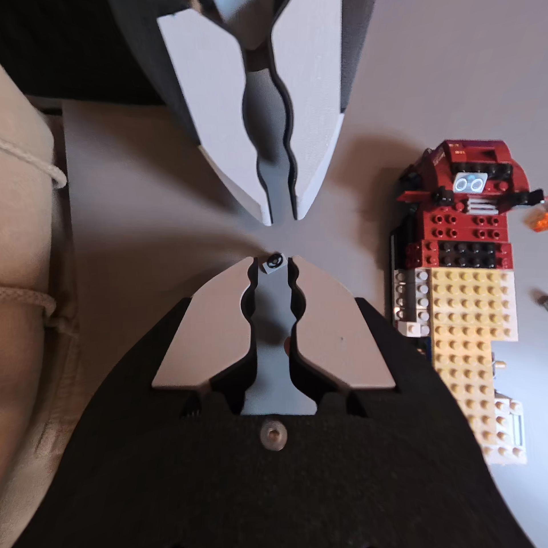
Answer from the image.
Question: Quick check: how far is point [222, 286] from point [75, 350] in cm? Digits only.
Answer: 14.2

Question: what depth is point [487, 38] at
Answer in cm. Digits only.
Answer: 17.4

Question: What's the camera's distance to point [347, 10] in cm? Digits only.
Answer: 8.4

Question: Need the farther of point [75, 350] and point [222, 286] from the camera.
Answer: point [75, 350]

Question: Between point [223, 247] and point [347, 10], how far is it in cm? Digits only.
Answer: 12.6

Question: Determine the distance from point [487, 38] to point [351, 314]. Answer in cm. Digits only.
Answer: 25.1

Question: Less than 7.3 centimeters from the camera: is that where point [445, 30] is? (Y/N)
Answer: N.

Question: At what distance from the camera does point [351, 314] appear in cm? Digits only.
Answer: 8.6

